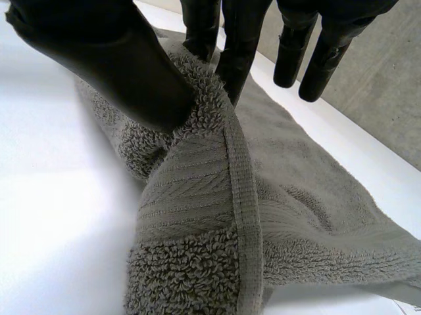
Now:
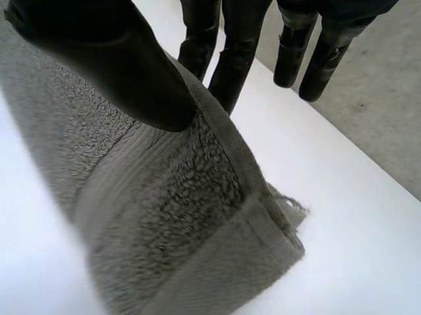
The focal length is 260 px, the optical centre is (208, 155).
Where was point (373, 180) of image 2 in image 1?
out of view
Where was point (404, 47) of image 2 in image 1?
out of view
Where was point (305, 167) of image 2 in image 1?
[396, 209]
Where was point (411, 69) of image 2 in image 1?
out of view
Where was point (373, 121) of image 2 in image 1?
out of view
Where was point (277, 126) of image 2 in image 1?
[354, 161]
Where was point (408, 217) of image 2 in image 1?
out of view
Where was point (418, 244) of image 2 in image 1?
out of view
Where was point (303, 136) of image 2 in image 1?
[383, 173]
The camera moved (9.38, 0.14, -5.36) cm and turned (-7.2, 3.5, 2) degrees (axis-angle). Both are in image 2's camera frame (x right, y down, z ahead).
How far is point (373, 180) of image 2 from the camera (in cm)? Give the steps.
In image 1: out of view, so can't triangulate
Depth ≈ 54.9 cm
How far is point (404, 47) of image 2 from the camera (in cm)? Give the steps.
In image 1: out of view, so can't triangulate
Depth ≈ 52.7 cm
